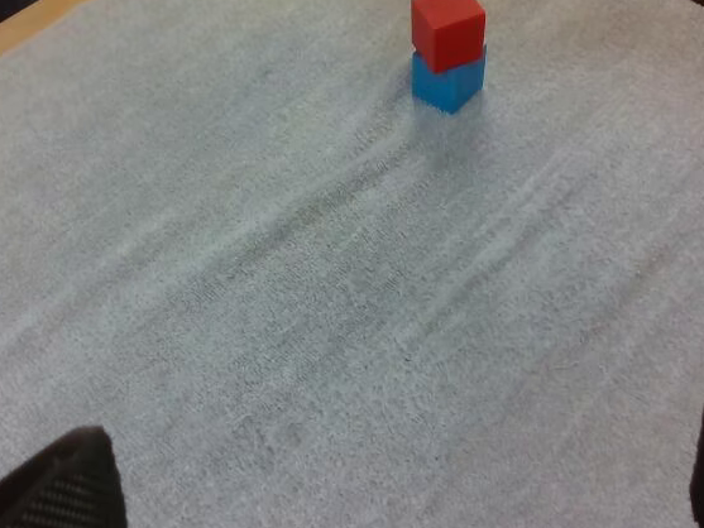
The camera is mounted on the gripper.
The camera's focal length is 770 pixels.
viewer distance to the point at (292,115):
599 mm
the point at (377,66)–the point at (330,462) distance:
335 mm
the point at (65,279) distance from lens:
517 mm
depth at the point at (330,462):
431 mm
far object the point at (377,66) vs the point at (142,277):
the point at (377,66)
